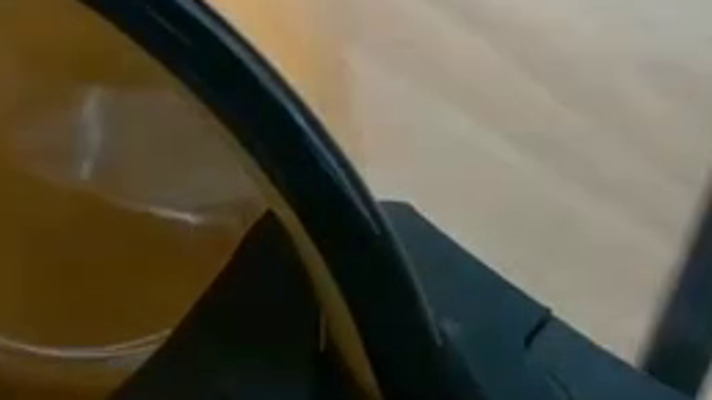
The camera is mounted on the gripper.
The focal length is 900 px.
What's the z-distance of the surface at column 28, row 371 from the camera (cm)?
Somewhere near 14.5 cm.
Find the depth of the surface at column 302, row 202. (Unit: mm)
Somewhere near 72 mm.
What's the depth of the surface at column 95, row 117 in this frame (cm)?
It's about 13.7 cm away.
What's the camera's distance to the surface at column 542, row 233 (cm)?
The depth is 18.8 cm.
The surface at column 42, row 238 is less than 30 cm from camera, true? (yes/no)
Yes.
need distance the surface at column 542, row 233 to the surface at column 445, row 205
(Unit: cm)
My estimate is 2.0 cm.
